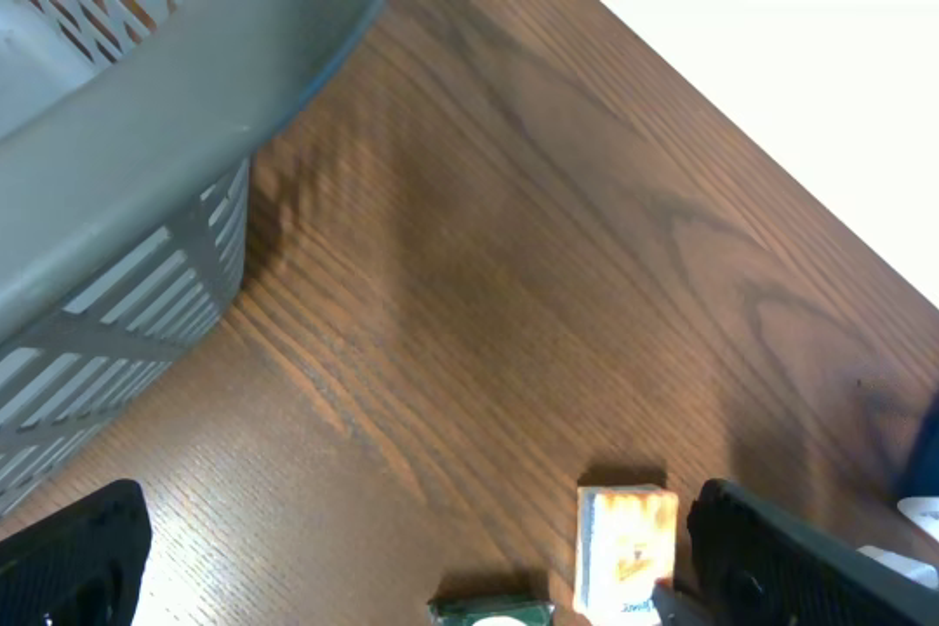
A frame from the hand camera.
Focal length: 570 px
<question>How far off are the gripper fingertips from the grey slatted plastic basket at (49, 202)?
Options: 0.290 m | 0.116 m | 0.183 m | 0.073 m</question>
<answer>0.073 m</answer>
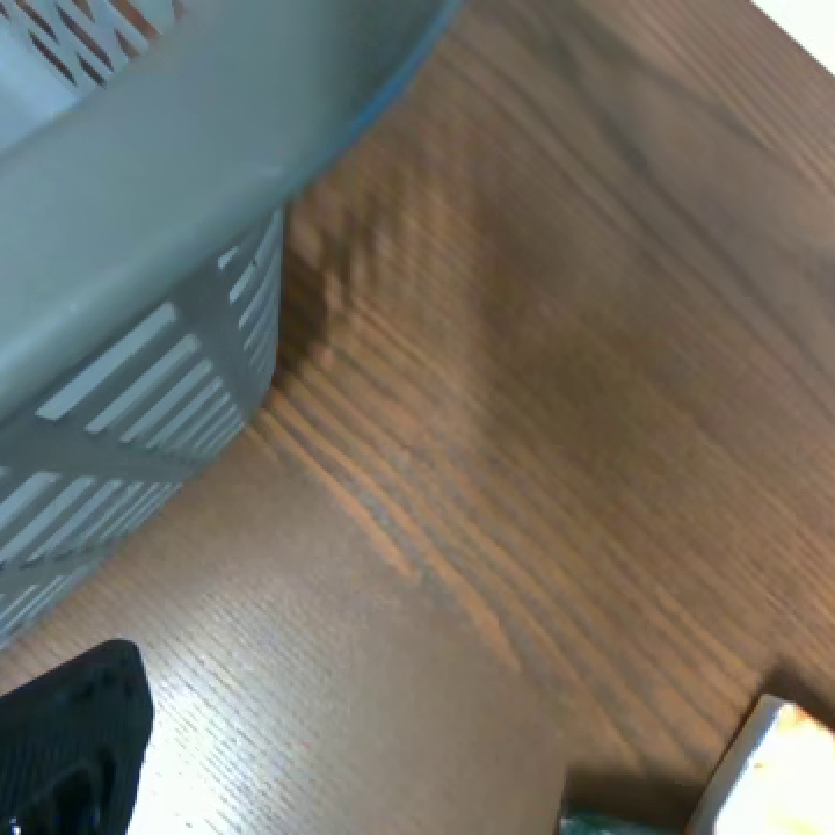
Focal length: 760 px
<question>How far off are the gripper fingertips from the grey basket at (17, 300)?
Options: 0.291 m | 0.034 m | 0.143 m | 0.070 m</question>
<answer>0.070 m</answer>
